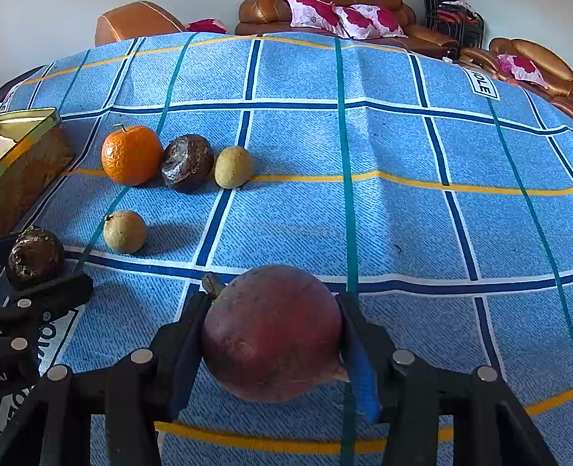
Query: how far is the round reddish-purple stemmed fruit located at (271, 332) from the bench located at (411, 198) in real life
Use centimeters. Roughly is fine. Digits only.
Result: 14
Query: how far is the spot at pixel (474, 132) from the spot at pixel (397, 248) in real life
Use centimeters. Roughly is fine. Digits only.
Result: 15
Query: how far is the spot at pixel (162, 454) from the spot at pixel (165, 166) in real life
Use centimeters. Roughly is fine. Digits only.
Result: 17
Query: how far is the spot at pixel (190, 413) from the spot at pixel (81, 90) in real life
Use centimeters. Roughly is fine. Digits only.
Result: 34
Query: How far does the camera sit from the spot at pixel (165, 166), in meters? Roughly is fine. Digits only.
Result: 0.18
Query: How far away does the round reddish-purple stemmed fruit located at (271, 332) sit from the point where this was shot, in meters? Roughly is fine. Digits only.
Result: 0.09
